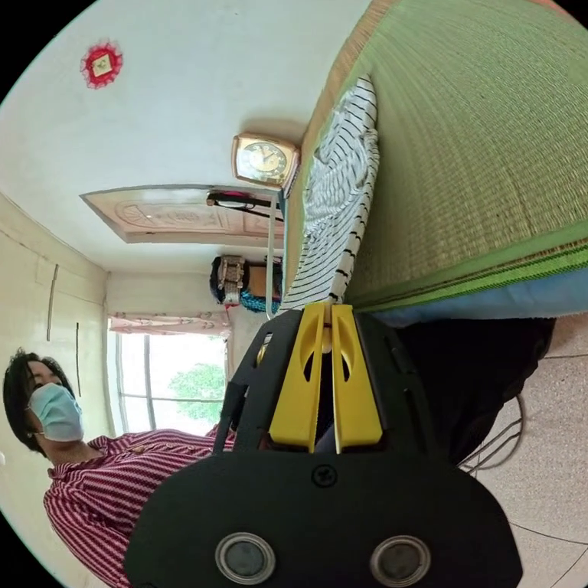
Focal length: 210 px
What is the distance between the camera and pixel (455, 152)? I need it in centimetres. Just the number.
14.8
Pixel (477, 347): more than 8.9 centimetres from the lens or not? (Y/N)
Y
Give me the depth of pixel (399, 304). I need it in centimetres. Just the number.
20.8
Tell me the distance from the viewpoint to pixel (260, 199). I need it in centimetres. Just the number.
132.2
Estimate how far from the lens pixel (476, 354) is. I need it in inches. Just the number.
6.9
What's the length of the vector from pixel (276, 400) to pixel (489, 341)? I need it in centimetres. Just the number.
25.6
